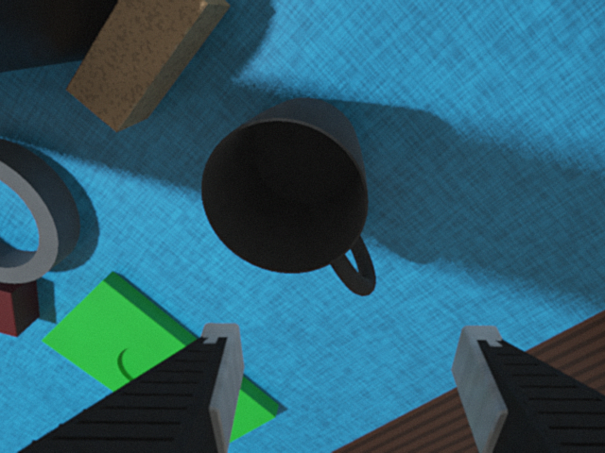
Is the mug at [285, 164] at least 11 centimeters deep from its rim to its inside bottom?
No
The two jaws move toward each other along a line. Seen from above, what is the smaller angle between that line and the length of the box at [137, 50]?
46 degrees
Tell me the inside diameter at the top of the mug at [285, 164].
7 centimeters
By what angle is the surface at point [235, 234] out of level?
88 degrees
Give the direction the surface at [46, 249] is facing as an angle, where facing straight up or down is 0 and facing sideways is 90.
0 degrees
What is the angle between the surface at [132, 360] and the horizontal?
0 degrees
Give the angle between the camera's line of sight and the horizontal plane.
62 degrees
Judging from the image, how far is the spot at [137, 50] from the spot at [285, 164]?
10 centimeters
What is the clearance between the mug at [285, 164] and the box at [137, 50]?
5 centimeters
